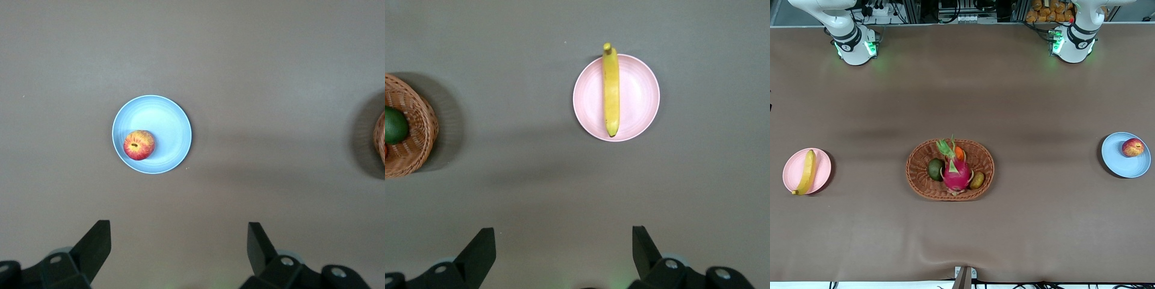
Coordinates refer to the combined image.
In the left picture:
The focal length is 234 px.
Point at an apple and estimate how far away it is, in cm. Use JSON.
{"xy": [138, 145], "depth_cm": 55.1}
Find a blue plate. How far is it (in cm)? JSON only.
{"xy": [169, 120], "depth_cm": 59.8}
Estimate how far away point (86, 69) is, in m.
0.580
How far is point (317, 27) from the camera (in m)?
0.567
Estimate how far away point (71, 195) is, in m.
0.638
